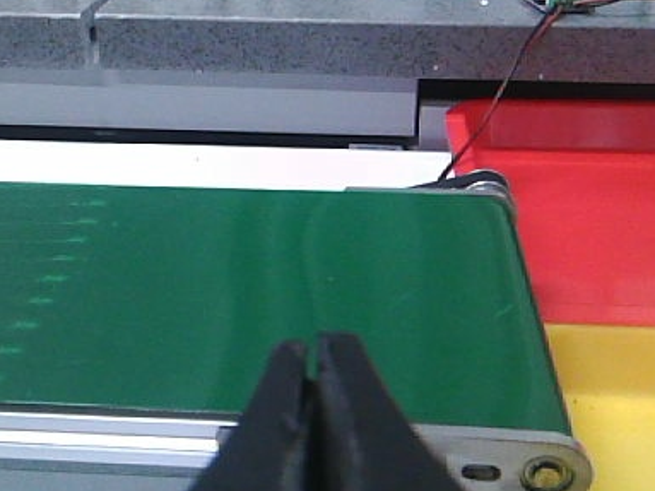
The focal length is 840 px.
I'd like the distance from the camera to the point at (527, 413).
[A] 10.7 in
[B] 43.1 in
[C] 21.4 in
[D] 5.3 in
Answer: A
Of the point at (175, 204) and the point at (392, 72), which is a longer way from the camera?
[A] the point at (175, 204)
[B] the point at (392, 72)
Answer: B
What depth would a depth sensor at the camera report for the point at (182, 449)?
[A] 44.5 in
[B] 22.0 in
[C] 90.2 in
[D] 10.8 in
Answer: D
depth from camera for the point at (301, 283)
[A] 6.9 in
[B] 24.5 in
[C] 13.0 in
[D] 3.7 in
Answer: C
